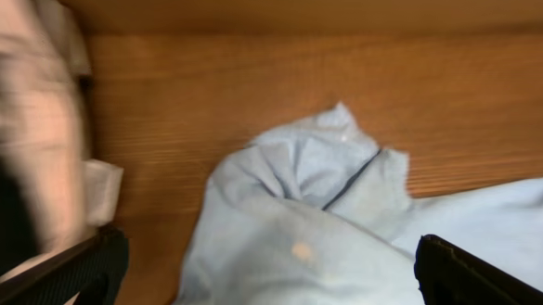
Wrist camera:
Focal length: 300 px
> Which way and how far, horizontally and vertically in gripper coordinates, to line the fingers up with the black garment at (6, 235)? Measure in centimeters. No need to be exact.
Go 13 cm left and 4 cm down.
